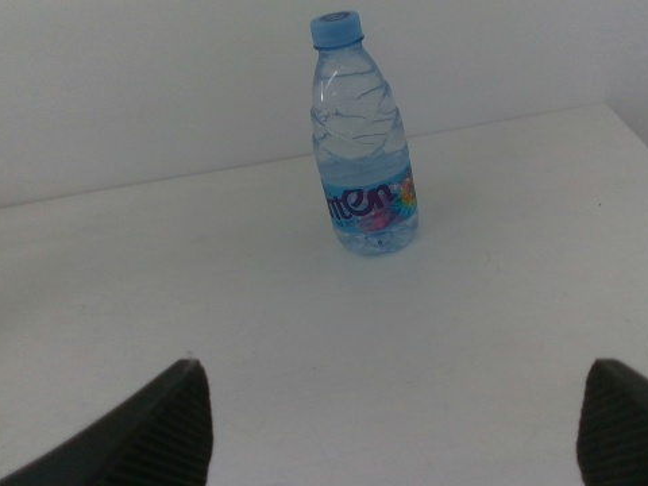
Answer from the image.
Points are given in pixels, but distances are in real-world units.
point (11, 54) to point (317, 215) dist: 34.4 centimeters
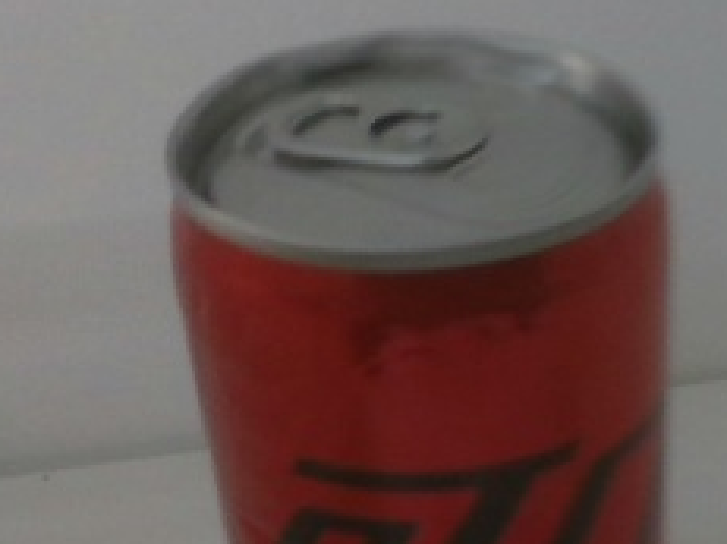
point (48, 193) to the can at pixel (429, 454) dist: 18.0 centimeters
